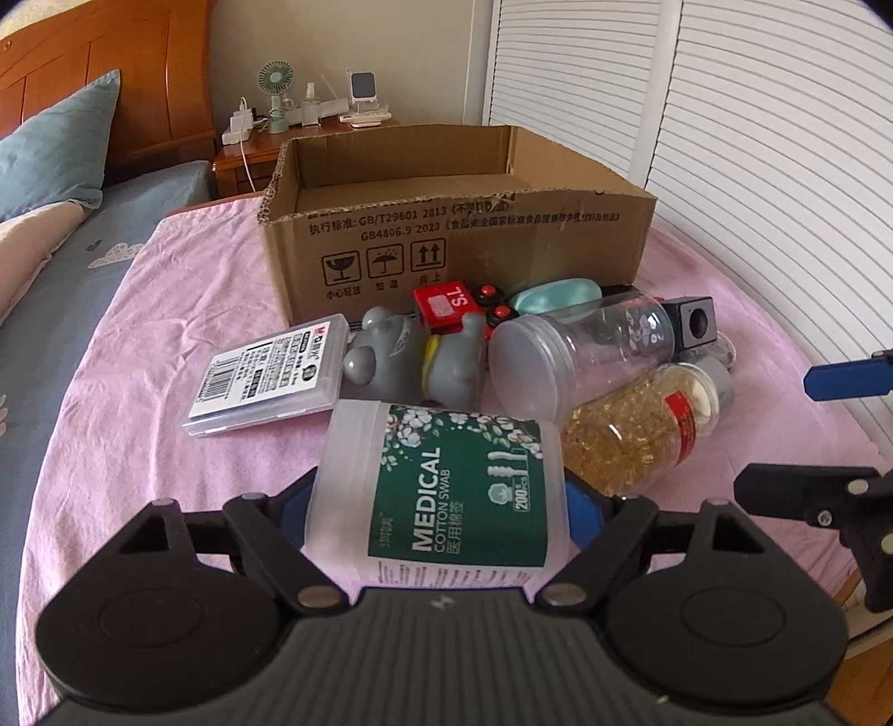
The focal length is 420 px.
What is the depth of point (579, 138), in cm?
79.5
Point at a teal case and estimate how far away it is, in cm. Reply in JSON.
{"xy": [552, 294], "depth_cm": 23.4}
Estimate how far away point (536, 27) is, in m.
0.778
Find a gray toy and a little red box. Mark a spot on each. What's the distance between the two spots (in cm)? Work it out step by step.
Gray toy: at (419, 357), depth ≈ 18.1 cm
Little red box: at (446, 304), depth ≈ 22.1 cm
Difference in the image plane ≈ 3.3 cm
Depth difference = 22.1 − 18.1 = 4.0 cm
Straight-line distance = √(difference in the image plane² + depth difference²) = √(3.3² + 4.0²) = 5.2 cm
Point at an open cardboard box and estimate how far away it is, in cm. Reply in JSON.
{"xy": [458, 246], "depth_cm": 22.4}
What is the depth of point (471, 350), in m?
0.178
